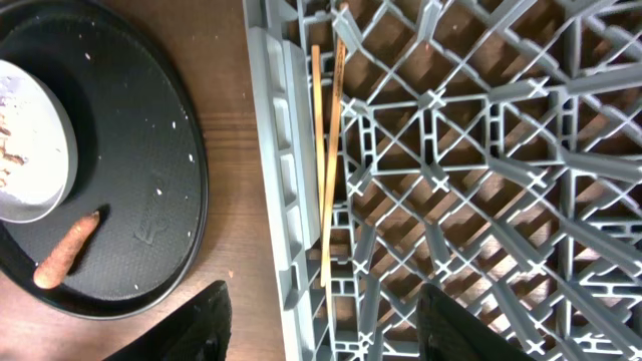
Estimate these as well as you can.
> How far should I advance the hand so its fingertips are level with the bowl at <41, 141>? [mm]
290 mm
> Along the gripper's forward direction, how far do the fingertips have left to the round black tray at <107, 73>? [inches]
11.3 in
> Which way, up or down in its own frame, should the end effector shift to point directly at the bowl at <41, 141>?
down
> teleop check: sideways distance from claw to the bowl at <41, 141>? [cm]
left 32.8 cm
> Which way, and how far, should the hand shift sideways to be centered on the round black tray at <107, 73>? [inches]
left 9.0 in
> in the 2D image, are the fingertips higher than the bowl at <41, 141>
no
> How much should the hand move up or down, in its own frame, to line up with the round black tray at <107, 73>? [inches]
up 1.2 in
